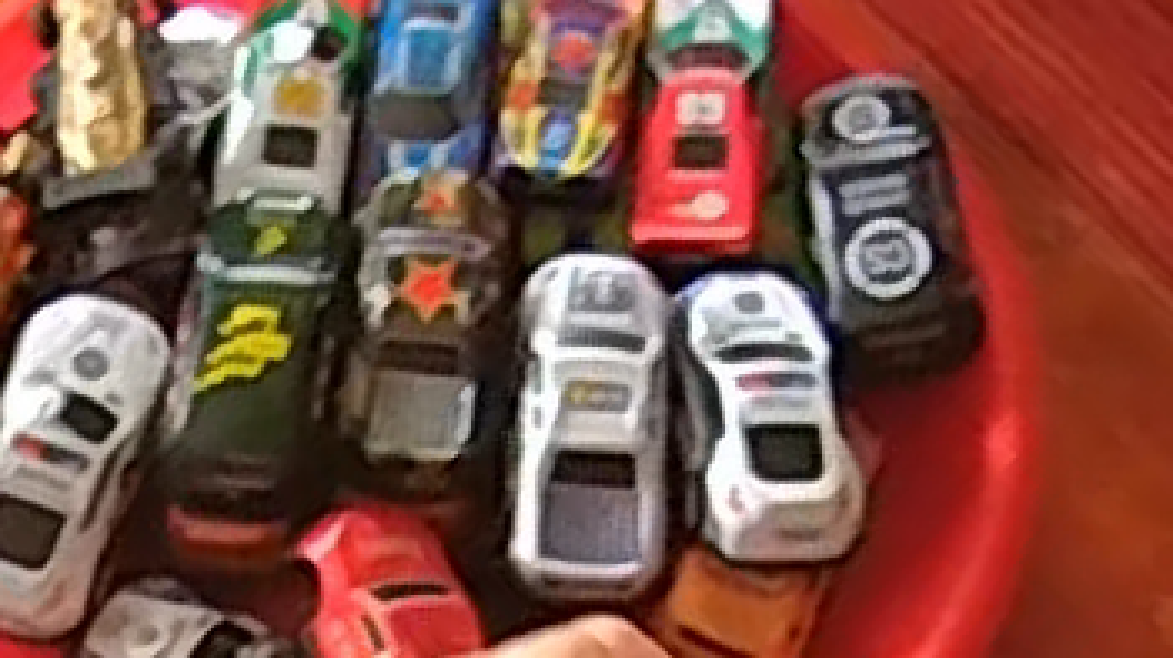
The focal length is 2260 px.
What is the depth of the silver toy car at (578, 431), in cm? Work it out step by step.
Opposite edges: (594, 253), (585, 608)
True size ~ 6.5 cm
Size in pixels = sqrt((594 - 585)**2 + (608 - 253)**2) = 355 px
Depth = focal length * true size / size in pixels = 2260 * 6.5 / 355 = 41.4 cm
